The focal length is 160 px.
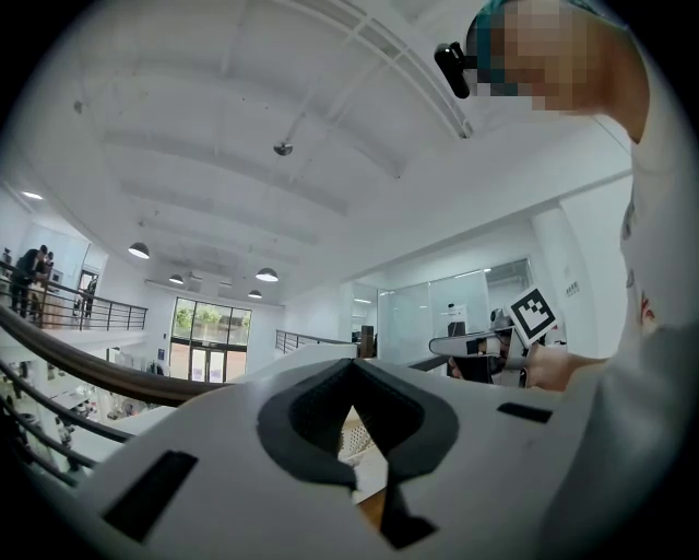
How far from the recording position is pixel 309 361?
78.75 inches

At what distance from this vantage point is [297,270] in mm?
5406

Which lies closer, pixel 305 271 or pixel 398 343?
pixel 398 343

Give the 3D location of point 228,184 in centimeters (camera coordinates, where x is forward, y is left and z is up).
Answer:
(256.7, 236.8, 187.4)

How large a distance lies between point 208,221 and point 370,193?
4121 millimetres

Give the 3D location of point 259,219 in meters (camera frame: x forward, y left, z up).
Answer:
(3.621, 2.186, 1.465)

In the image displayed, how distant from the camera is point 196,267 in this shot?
5.04 metres

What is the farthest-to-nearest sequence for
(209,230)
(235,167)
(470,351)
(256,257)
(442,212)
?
(256,257) → (209,230) → (235,167) → (442,212) → (470,351)

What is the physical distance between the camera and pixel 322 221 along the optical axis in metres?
3.82

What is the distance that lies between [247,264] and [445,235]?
6055 mm

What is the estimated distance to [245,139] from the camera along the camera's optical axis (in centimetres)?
181.5

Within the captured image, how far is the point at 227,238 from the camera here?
4.20 metres

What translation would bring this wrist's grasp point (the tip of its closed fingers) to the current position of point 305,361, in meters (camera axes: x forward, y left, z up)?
(1.855, 0.570, -1.012)

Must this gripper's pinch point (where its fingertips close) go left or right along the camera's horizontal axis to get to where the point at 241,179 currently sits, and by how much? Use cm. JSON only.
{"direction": "left", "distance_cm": 203.6}

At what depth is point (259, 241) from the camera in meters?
4.36

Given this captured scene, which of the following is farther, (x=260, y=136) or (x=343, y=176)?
(x=343, y=176)

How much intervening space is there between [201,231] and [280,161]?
348.3 centimetres

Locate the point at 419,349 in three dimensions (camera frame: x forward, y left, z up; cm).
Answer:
(353.0, -166.9, -165.4)

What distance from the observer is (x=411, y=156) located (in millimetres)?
2149

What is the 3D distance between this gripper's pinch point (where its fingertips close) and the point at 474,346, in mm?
192

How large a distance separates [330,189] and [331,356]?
9.556ft

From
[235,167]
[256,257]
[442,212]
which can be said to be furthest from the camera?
[256,257]

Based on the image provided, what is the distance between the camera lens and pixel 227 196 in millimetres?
2843

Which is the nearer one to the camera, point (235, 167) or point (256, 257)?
point (235, 167)

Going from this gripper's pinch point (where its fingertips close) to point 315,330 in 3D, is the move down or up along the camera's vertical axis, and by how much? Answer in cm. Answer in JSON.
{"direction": "down", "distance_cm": 134.7}

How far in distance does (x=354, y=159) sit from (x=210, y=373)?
866.4cm

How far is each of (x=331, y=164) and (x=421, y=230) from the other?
71.29 inches
